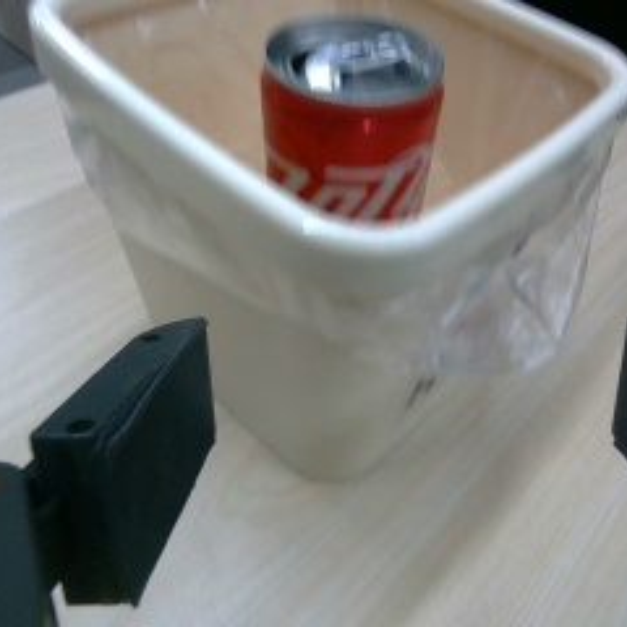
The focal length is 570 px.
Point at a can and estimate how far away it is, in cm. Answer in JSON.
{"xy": [351, 118], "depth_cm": 15.8}
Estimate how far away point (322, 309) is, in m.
0.14
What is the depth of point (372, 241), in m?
0.13
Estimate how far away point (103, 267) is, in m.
0.31
